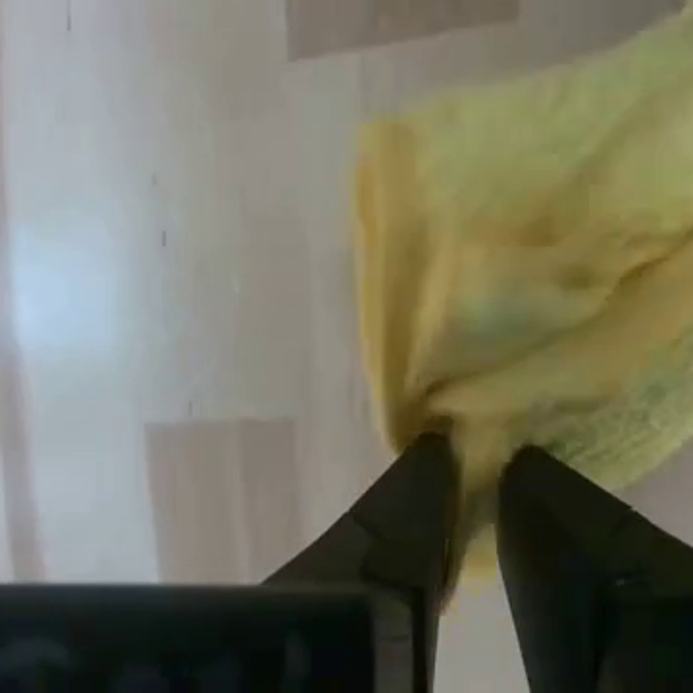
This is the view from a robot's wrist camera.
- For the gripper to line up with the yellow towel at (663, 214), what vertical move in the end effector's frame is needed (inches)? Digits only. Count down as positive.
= -1.6
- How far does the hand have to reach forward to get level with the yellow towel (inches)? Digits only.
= 0.4
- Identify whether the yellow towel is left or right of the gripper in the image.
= right
